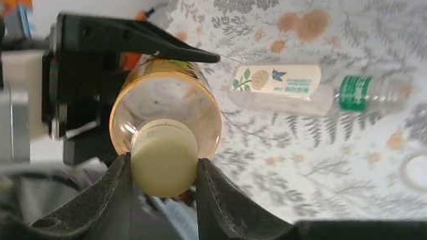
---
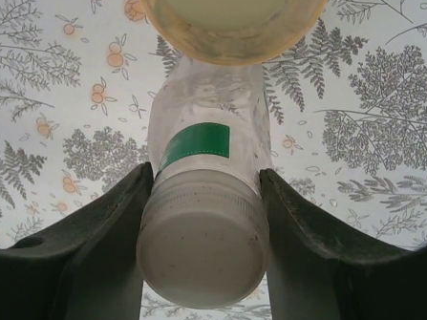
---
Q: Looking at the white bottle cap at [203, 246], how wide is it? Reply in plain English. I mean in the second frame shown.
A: 3.8cm wide.
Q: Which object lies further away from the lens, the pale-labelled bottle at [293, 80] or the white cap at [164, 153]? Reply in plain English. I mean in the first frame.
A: The pale-labelled bottle is farther.
